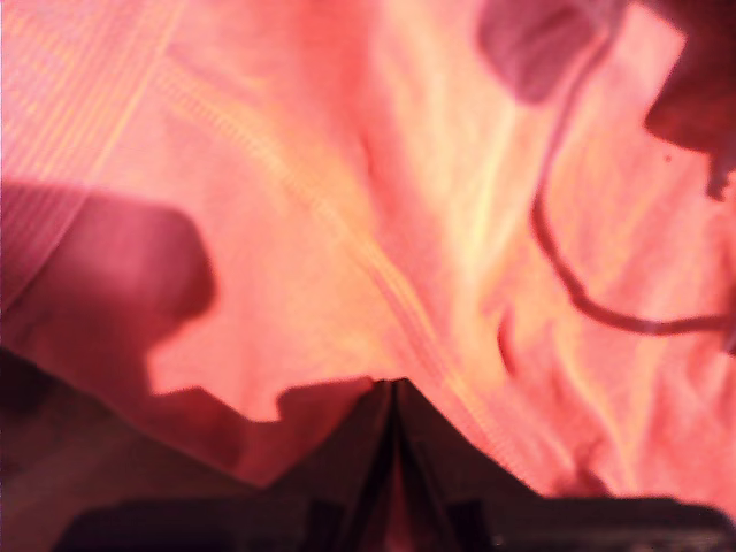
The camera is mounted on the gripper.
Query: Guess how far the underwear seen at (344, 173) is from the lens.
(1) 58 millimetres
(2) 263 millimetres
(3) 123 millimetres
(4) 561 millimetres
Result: 3
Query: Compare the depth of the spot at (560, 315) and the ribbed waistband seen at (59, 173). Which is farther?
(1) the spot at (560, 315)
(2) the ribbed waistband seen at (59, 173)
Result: 1
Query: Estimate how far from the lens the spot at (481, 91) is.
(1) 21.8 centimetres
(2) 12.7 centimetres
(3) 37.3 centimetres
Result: 2
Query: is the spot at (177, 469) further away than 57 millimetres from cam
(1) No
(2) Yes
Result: 2
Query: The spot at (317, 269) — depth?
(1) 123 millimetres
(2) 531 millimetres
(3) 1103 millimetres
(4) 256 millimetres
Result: 1
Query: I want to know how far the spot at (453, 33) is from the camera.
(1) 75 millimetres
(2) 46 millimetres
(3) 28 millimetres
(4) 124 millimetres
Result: 4
